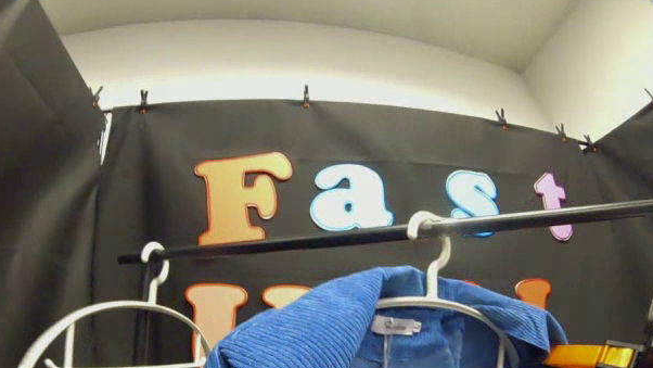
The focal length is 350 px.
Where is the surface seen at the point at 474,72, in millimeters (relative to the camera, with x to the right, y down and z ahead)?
(1207, -1035, 2459)

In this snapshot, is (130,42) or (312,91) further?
(130,42)

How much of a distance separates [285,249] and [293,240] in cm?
1.6

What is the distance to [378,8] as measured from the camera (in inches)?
91.49

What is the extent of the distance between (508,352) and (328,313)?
0.27 meters

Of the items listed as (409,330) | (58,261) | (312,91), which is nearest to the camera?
(409,330)

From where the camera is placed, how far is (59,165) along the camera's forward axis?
0.73 m

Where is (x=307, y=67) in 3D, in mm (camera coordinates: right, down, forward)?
(-79, -828, 2082)

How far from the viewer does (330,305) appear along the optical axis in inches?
8.63

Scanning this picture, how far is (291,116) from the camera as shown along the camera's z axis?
3.902ft

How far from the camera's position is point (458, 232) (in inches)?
13.14

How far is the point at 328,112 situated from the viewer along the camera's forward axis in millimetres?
1227

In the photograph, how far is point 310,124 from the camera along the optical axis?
46.39 inches

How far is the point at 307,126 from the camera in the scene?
46.07 inches

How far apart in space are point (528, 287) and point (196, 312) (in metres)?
1.02

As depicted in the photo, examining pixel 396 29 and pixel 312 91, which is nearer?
pixel 312 91

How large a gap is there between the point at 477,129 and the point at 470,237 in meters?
0.54

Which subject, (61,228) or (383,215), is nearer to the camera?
(61,228)

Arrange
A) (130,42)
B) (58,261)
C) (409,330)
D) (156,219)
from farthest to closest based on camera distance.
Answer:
(130,42) → (156,219) → (58,261) → (409,330)

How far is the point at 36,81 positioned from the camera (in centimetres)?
57.3

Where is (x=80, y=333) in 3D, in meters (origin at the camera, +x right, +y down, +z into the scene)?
(-0.621, 0.422, 0.647)

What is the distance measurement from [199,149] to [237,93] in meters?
0.33

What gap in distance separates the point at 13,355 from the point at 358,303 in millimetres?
716
